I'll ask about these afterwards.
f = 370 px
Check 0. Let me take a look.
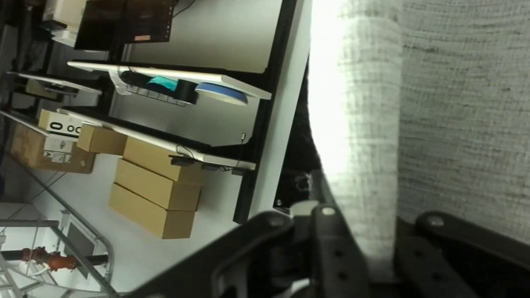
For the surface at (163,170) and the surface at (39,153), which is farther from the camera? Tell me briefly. The surface at (39,153) is deeper.
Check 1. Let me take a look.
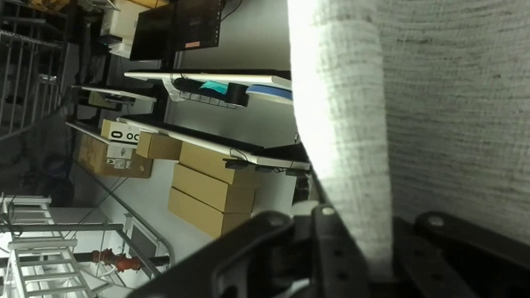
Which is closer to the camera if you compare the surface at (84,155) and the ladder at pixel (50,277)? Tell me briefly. The ladder at pixel (50,277) is closer.
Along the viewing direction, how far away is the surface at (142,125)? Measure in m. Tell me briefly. Around 2.19 m.
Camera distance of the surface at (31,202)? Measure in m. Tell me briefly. Depth: 3.15 m.
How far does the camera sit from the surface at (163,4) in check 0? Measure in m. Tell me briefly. Somewhere near 1.88 m.
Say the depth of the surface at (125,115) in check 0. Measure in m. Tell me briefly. I'd say 2.60 m.
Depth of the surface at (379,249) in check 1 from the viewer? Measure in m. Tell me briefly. Somewhere near 0.11 m.
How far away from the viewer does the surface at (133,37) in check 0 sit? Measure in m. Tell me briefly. It's about 2.02 m away.
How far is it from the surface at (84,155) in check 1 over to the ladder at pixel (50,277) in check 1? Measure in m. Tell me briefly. Best guess: 1.35 m.
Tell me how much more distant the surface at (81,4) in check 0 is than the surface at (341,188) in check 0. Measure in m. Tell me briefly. 2.52 m behind.
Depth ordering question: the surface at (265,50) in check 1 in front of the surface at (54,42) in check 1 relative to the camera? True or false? true
